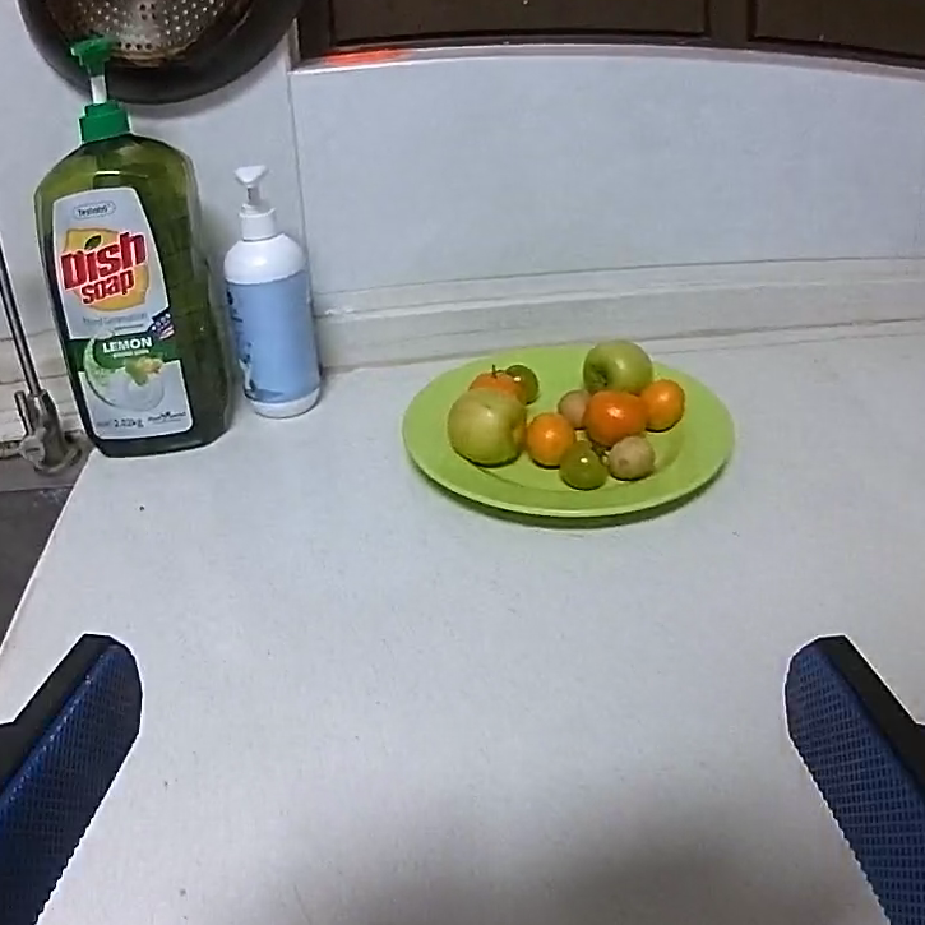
Between the green apple at (482, 424) and the plate at (695, 447), the distance is 14.1 cm.
The green apple at (482, 424) measures 4.9 cm across.
The plate at (695, 447) is at a depth of 49.6 cm.
